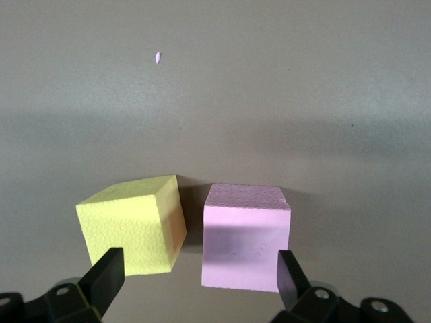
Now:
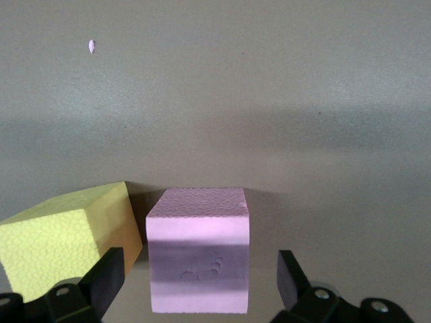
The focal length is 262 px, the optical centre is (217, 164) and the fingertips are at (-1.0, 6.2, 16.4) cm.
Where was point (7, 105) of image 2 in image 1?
[81, 104]
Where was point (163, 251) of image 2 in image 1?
[216, 235]
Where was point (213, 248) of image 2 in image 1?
[259, 235]
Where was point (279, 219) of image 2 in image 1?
[309, 216]
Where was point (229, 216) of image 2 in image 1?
[274, 209]
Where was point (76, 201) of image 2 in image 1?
[141, 188]
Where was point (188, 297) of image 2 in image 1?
[233, 275]
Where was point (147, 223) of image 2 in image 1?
[205, 211]
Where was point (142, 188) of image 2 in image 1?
[190, 182]
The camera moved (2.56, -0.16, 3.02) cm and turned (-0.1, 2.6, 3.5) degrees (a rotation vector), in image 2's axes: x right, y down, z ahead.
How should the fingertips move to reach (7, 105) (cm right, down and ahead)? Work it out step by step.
Match in image 1: (81, 104)
Lens distortion: small
Corrected for the turn = (81, 104) rotated by (0.1, -2.6, -3.5) degrees = (62, 111)
Parallax in x = 62 − 7 = 55 px
Pixels from centre = 62 − 217 = -155 px
Depth = (focal length × move right − pixels from centre × move ahead) ÷ parallax = (262 × 2.56 − (-155) × 3.02) ÷ 55 = (670.72 − (-468.1)) ÷ 55 = 1138.82 ÷ 55 = 20.7 cm
Right of the camera ≈ -16.8 cm
Down from the camera ≈ -4.7 cm
From the fingertips = (right, down, depth) − fingertips = (-16.8, -4.7, 20.7) − (-1.0, 6.2, 16.4) = (-15.8, -10.9, 4.3) cm
Would the fingertips close on that exact spot? no
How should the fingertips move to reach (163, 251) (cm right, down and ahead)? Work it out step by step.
Match in image 1: (216, 235)
Lens distortion: small
Corrected for the turn = (216, 235) rotated by (0.1, -2.6, -3.5) degrees = (208, 235)
Parallax in x = 208 − 163 = 45 px
Pixels from centre = 208 − 217 = -9 px
Depth = (focal length × move right − pixels from centre × move ahead) ÷ parallax = (262 × 2.56 − (-9) × 3.02) ÷ 45 = (670.72 − (-27.18)) ÷ 45 = 697.9 ÷ 45 = 15.5 cm
Right of the camera = (x − centre x) × depth ÷ focal length = (163 − 217) × 15.5 ÷ 262 = -3.2 cm
Down from the camera = (y − centre y) × depth ÷ focal length = (251 − 164) × 15.5 ÷ 262 = 5.1 cm
From the fingertips = (right, down, depth) − fingertips = (-3.2, 5.1, 15.5) − (-1.0, 6.2, 16.4) = (-2.2, -1.1, -0.9) cm
Would the fingertips close on that exact spot? maybe
